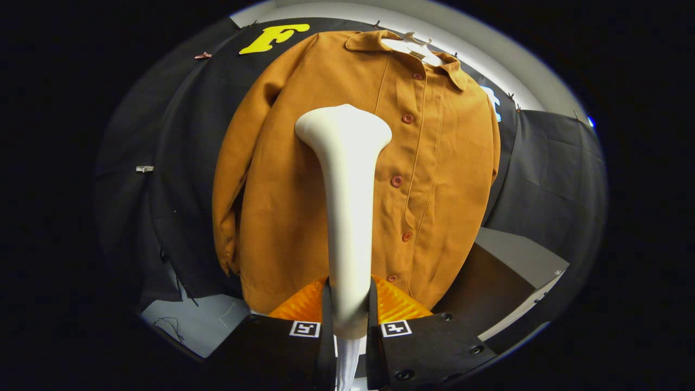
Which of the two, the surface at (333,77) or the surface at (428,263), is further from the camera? the surface at (428,263)
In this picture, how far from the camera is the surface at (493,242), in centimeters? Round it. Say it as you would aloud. twenty-seven centimetres
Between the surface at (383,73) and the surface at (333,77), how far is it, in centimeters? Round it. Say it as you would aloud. seven centimetres
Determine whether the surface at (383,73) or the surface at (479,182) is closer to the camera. the surface at (383,73)
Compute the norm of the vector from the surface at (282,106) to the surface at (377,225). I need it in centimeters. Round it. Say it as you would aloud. twenty-one centimetres
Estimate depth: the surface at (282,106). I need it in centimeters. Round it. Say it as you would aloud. seventeen centimetres
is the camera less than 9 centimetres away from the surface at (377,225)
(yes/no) no
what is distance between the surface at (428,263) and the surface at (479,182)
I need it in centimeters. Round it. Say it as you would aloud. seventeen centimetres
